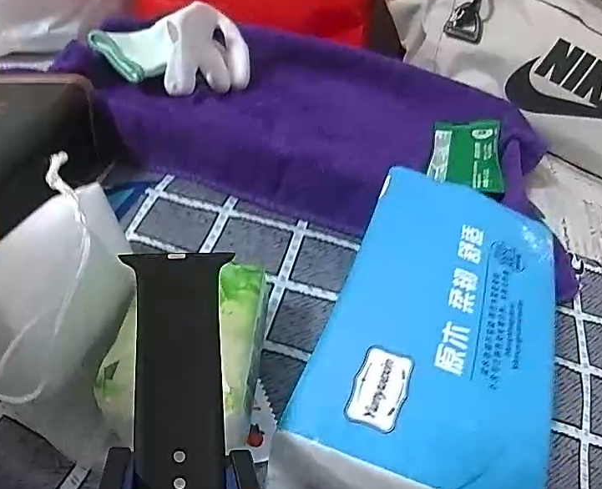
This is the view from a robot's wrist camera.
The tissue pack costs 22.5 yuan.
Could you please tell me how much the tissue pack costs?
22.5 yuan

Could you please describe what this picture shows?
A black strap-like item is held up in front of a dark grey checked cloth, with a blue package, a green packet, a white drawstring pouch, a purple towel, a white glove and a Nike bag around it.

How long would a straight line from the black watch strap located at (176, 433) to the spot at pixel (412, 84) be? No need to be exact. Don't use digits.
three hundred eighty-five millimetres

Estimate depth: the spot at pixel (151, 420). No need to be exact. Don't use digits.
one hundred four millimetres

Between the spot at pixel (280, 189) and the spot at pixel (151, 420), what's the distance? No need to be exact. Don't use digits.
one hundred ninety-seven millimetres

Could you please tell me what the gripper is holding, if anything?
A black strap-like item

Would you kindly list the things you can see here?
I can see a black strap-like item, a blue package, green packets, a white drawstring pouch, a purple towel, a white glove, a checked cloth and a Nike bag.

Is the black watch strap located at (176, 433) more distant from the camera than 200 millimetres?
no

